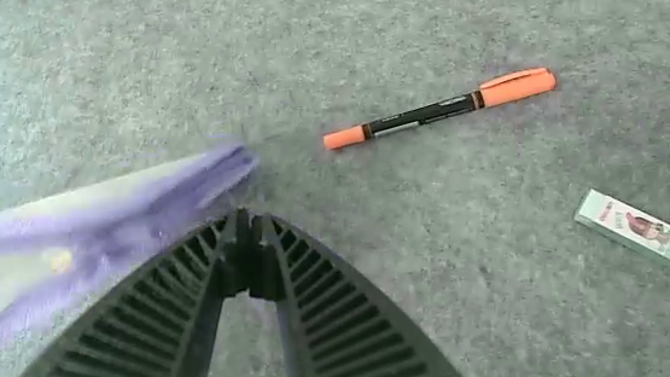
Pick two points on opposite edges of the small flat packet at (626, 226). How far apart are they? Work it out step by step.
True size ≈ 1.9 cm
Edge pixels: (620, 241), (635, 208)
Apparent size = sqrt((635 - 620)^2 + (241 - 208)^2) = 36 px
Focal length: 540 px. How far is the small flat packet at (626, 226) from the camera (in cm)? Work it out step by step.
Depth = focal length * true size / apparent size = 540 * 1.9 / 36 = 28.5 cm
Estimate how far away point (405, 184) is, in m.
0.33
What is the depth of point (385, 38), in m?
0.37
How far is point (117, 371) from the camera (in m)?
0.08
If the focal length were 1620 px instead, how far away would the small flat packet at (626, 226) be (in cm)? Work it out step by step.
Depth = focal length * true size / apparent size = 1620 * 1.9 / 36 = 85.5 cm
